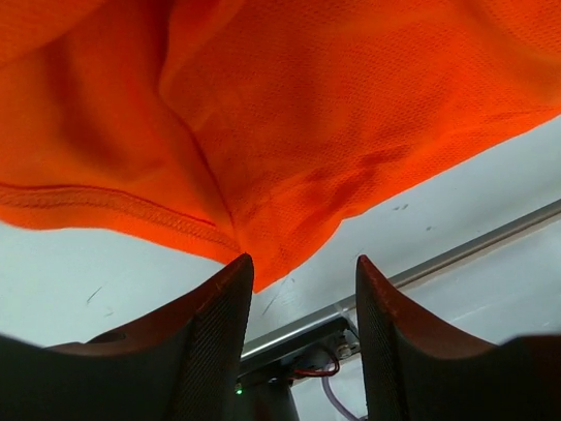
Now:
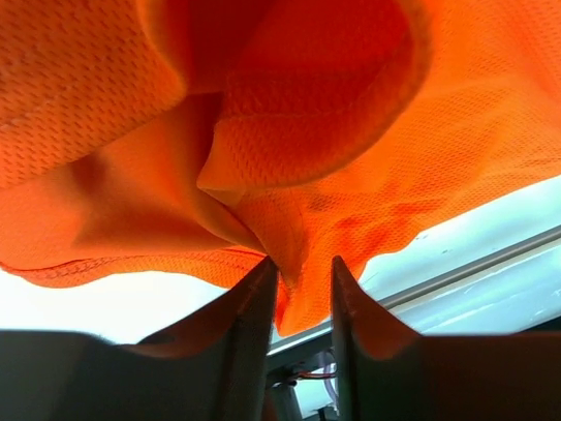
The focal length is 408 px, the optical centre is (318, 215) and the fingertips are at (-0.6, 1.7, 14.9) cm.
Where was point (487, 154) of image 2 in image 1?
[446, 104]
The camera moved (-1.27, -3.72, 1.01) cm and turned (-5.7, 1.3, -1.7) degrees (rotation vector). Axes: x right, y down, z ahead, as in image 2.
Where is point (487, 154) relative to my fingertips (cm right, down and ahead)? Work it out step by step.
In image 1: (446, 104)
Lens distortion: small
Without the rotation = (446, 104) rotated by (5.7, -1.3, 1.7) degrees = (444, 64)
Shift in y = 64 − 154 = -90 px
Pixels from centre = 64 − 215 = -151 px
Depth = (focal length × move down − pixels from centre × move ahead) ÷ shift = (408 × (-3.72) − (-151) × 1.01) ÷ (-90) = (-1517.76 − (-152.51)) ÷ (-90) = -1365.25 ÷ (-90) = 15.2 cm
Right of the camera = (x − centre x) × depth ÷ focal length = (487 − 318) × 15.2 ÷ 408 = 6.3 cm
Down from the camera = (y − centre y) × depth ÷ focal length = (154 − 215) × 15.2 ÷ 408 = -2.3 cm
From the fingertips = (right, down, depth) − fingertips = (6.3, -2.3, 15.2) − (-0.6, 1.7, 14.9) = (6.9, -4.0, 0.3) cm
Between the fingers? no
